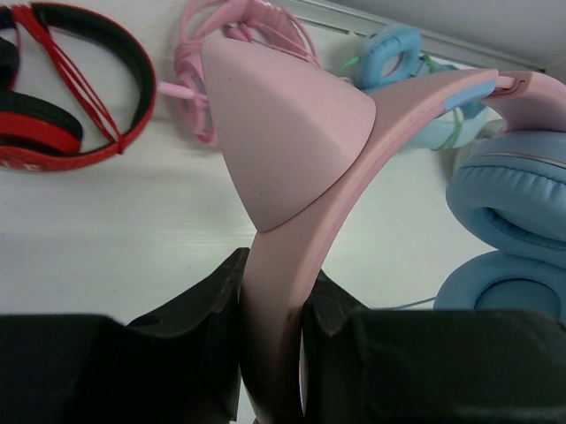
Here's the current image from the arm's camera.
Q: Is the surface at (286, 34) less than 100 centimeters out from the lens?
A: yes
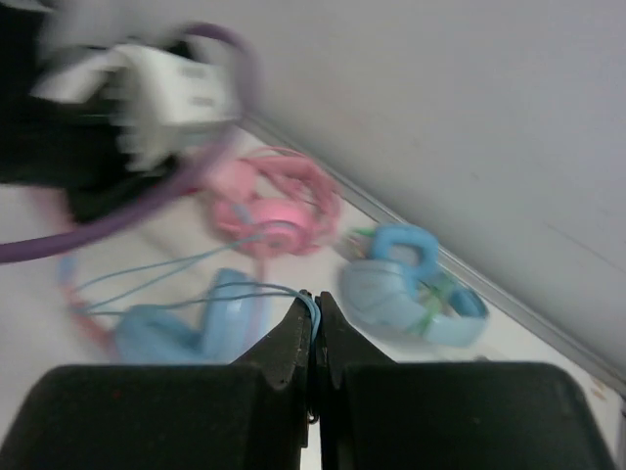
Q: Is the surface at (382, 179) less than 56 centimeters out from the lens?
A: no
